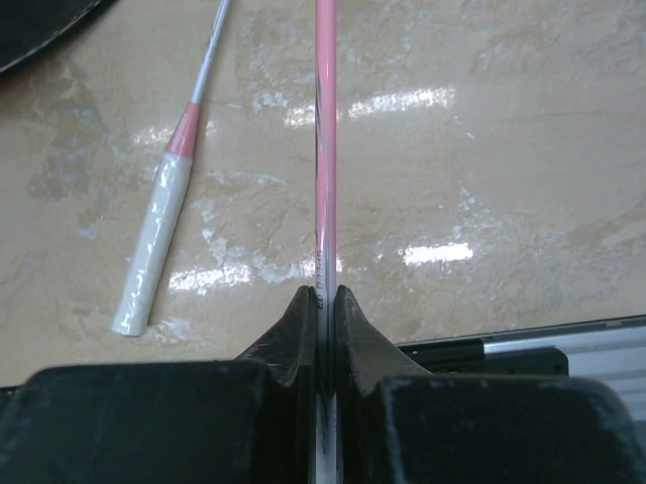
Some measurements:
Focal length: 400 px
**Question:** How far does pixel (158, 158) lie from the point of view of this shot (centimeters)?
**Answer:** 34.1 cm

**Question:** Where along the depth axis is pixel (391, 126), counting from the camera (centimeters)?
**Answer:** 32.6 cm

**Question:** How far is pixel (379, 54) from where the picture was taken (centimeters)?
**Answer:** 31.6 cm

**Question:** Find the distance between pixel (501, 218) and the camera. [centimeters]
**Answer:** 33.6 cm

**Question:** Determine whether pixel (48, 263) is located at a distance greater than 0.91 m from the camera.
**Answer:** no

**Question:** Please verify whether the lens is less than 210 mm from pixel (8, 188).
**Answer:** no

